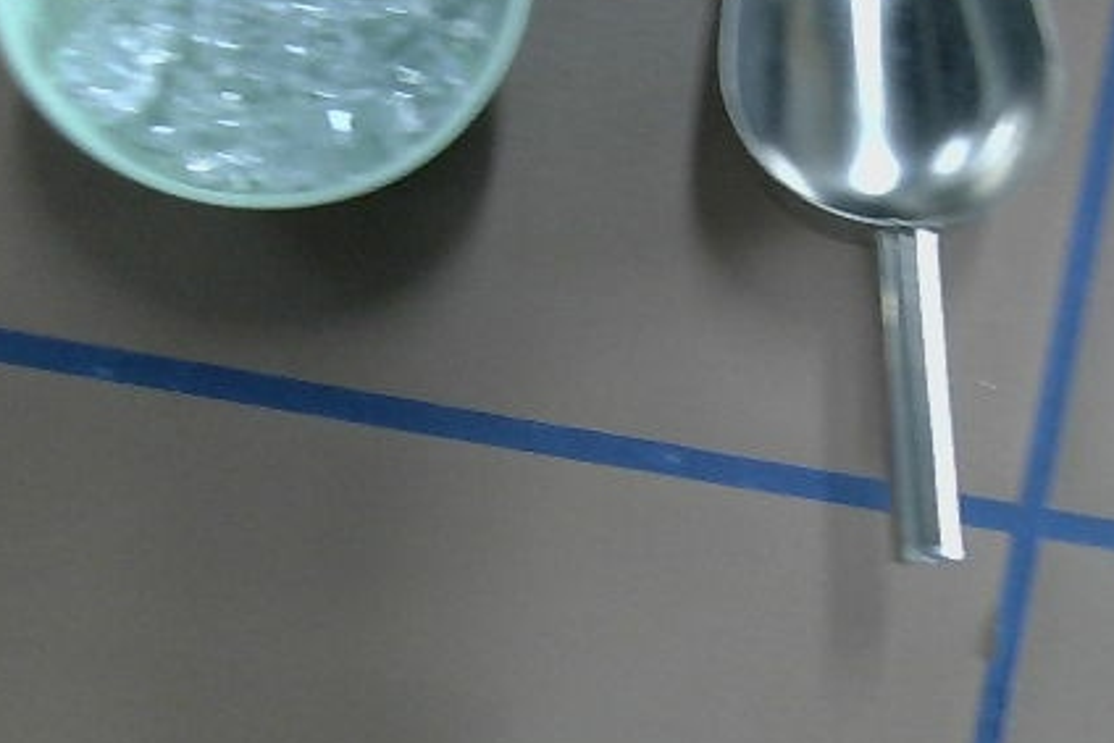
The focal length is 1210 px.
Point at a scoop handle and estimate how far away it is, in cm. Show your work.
Pixel: (913, 300)
Edges: (903, 230), (931, 562)
Size in the image = sqrt((931 - 903)^2 + (562 - 230)^2) = 333 px
Actual size: about 9.6 cm
Depth = focal length * actual size / size in the image = 1210 * 9.6 / 333 = 34.9 cm
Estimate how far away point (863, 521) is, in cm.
39.4
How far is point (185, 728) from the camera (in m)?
0.36
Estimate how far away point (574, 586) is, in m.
0.38
